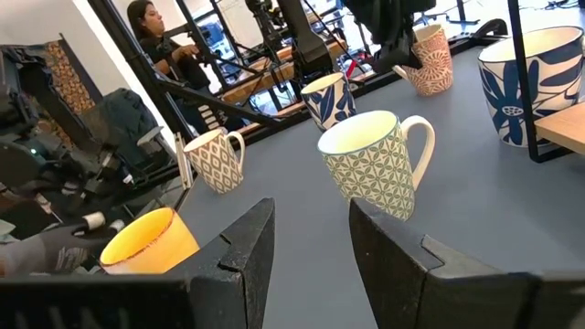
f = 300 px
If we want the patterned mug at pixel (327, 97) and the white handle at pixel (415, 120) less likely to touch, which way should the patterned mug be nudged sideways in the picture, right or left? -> left
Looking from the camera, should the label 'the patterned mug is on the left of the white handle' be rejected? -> no
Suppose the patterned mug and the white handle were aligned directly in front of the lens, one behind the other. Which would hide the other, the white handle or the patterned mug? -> the white handle
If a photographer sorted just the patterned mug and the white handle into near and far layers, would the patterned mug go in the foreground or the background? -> the background
